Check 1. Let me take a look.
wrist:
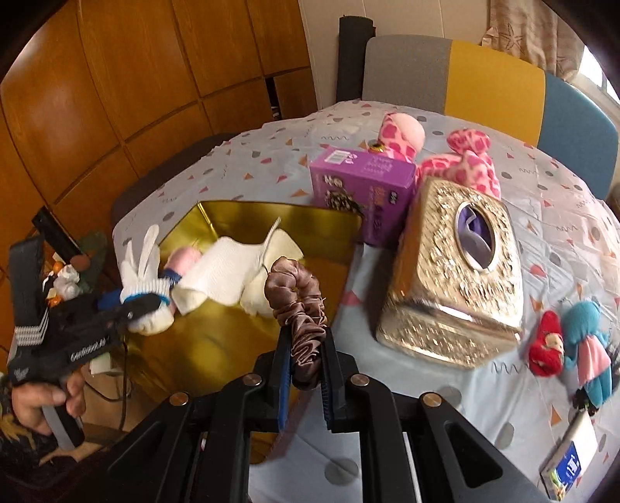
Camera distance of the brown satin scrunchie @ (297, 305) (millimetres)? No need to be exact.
120 millimeters.
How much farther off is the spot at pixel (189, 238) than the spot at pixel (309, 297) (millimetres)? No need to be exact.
233 millimeters.
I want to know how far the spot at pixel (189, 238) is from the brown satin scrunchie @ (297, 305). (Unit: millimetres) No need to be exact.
312 millimeters.
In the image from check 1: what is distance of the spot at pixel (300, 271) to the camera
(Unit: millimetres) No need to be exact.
125 millimeters.
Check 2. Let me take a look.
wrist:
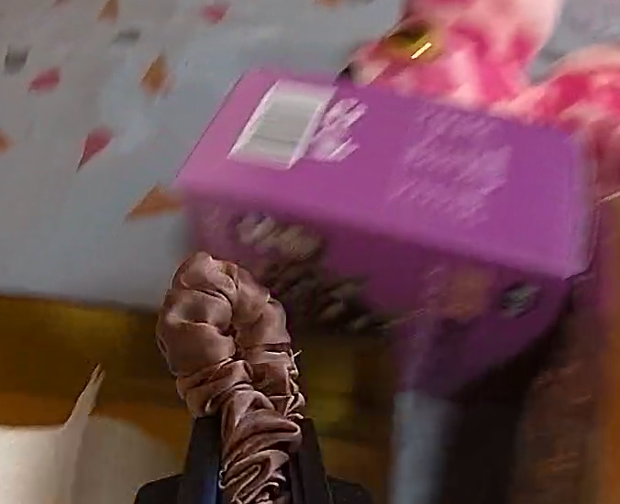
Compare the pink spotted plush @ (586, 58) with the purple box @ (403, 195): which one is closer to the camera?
The purple box.
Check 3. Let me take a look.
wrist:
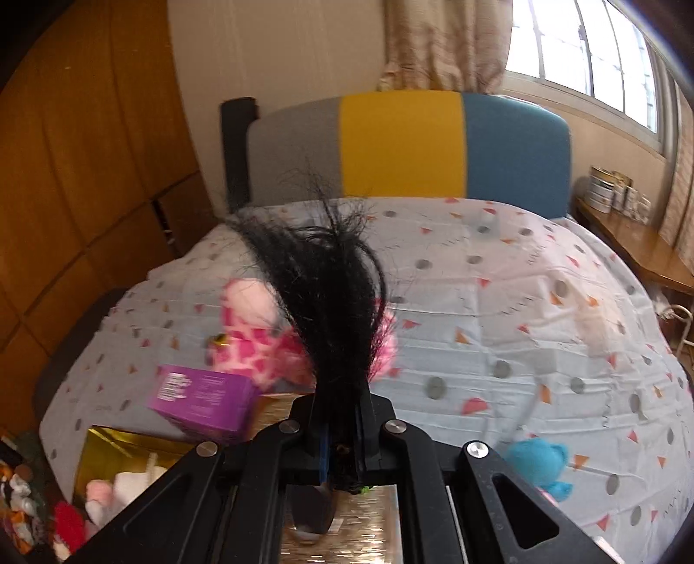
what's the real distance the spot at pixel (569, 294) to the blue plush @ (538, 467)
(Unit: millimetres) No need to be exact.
308 millimeters.
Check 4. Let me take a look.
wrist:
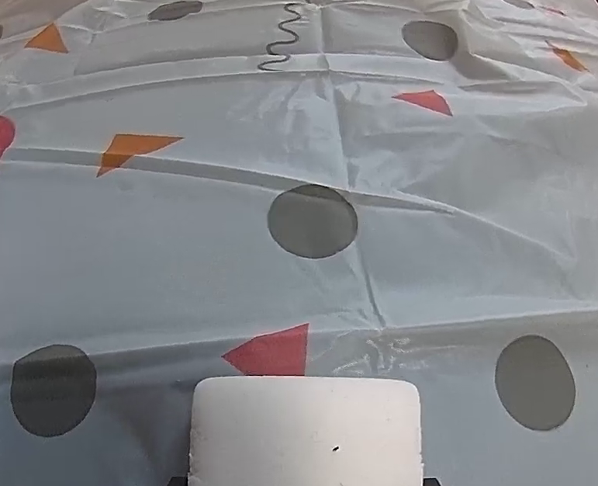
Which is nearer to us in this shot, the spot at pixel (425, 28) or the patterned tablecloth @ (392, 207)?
The patterned tablecloth @ (392, 207).
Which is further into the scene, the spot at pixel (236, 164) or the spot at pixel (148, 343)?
The spot at pixel (236, 164).
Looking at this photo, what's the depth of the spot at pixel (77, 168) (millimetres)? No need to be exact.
176 millimeters.
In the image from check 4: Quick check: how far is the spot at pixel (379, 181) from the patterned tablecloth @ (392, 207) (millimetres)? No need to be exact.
13 millimeters.
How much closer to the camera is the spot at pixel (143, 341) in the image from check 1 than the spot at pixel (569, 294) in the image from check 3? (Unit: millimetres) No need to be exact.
63 millimeters.
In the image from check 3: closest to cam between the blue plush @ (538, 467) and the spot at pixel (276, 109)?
The blue plush @ (538, 467).
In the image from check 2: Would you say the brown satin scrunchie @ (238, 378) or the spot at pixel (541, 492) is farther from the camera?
The spot at pixel (541, 492).
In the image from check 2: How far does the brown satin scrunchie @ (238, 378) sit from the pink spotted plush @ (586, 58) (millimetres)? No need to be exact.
215 millimeters.
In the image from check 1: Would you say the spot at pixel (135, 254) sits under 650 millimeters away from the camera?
Yes.
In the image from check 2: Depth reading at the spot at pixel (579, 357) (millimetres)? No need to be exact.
144 millimeters.
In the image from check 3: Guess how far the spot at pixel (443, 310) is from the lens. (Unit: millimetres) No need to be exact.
403 millimeters.
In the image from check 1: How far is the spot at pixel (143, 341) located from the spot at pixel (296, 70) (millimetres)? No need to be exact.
1469 millimeters.
